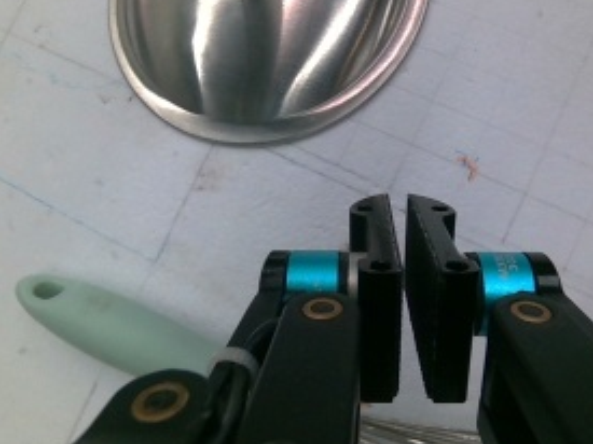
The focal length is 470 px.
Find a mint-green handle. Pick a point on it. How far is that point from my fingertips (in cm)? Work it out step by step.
Where the fingertips would meet: pixel (391, 244), depth: about 11.4 cm
Mint-green handle: pixel (130, 337), depth: about 18.1 cm
Forward = object depth - fingertip depth = 18.1 - 11.4 = 6.7 cm
Right of the fingertips: about -9.5 cm
Down from the fingertips: about 4.1 cm
Total distance = sqrt(forward^2 + right^2 + down^2) = sqrt(6.7^2 + (-9.5)^2 + 4.1^2) = 12.3 cm
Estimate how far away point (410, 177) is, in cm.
18.5
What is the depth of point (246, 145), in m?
0.198
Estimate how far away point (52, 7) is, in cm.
22.3
